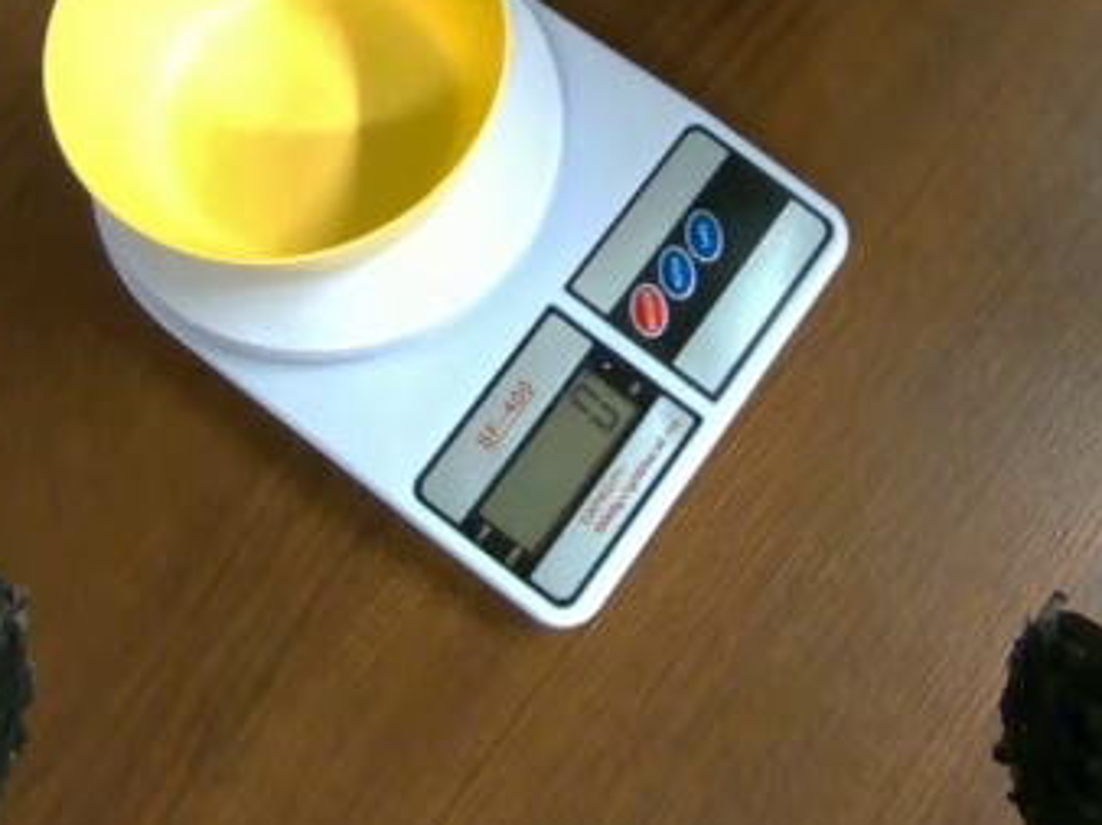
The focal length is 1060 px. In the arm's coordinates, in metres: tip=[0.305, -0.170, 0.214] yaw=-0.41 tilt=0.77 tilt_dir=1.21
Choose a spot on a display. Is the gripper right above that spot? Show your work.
Display: at (585, 425)
Spot straight below the gripper: (566, 637)
Offset right in the picture: about 0.006 m
Offset up in the picture: about 0.058 m
Picture right, in the arm's axes = (cos(yaw), sin(yaw)) = (cos(-0.41), sin(-0.41)) = (0.917, -0.399)
Picture up, in the arm's axes = (-sin(yaw), cos(yaw)) = (0.399, 0.917)
Move = offset right * picture right + offset up * picture up = 0.006 * (0.917, -0.399) + 0.058 * (0.399, 0.917) = (0.029, 0.051) m
Goal = tip + move = (0.305, -0.170) + (0.029, 0.051) = (0.334, -0.119) m
Distance to move = sqrt(0.029^2 + 0.051^2) = 0.059 m
Lined up (within 0.02 m)? 0.059 >= 0.02, so no
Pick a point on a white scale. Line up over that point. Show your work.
White scale: at (513, 366)
Spot straight below the gripper: (566, 637)
Offset right in the picture: about -0.014 m
Offset up in the picture: about 0.076 m
Picture right, in the arm's axes = (cos(yaw), sin(yaw)) = (cos(-0.41), sin(-0.41)) = (0.917, -0.399)
Picture up, in the arm's axes = (-sin(yaw), cos(yaw)) = (0.399, 0.917)
Move = offset right * picture right + offset up * picture up = -0.014 * (0.917, -0.399) + 0.076 * (0.399, 0.917) = (0.017, 0.075) m
Goal = tip + move = (0.305, -0.170) + (0.017, 0.075) = (0.322, -0.095) m
Distance to move = sqrt(0.017^2 + 0.075^2) = 0.077 m
Already lined up (within 0.02 m)? 0.077 >= 0.02, so no
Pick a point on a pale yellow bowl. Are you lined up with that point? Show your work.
Pale yellow bowl: at (282, 8)
Spot straight below the gripper: (566, 637)
Offset right in the picture: about -0.084 m
Offset up in the picture: about 0.180 m
Picture right, in the arm's axes = (cos(yaw), sin(yaw)) = (cos(-0.41), sin(-0.41)) = (0.917, -0.399)
Picture up, in the arm's axes = (-sin(yaw), cos(yaw)) = (0.399, 0.917)
Move = offset right * picture right + offset up * picture up = -0.084 * (0.917, -0.399) + 0.180 * (0.399, 0.917) = (-0.005, 0.199) m
Goal = tip + move = (0.305, -0.170) + (-0.005, 0.199) = (0.300, 0.029) m
Distance to move = sqrt((-0.005)^2 + 0.199^2) = 0.199 m
Lined up (within 0.02 m)? 0.199 >= 0.02, so no
